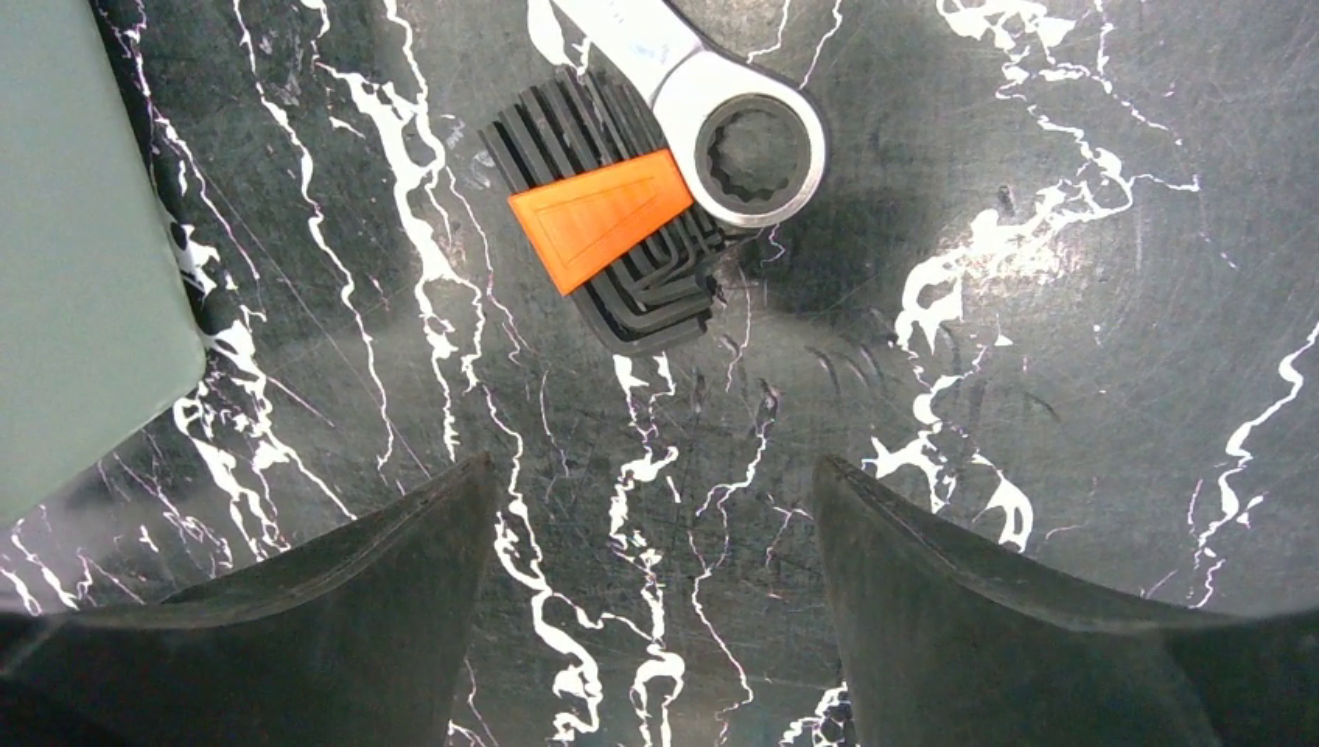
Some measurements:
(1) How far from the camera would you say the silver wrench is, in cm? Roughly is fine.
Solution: 16 cm
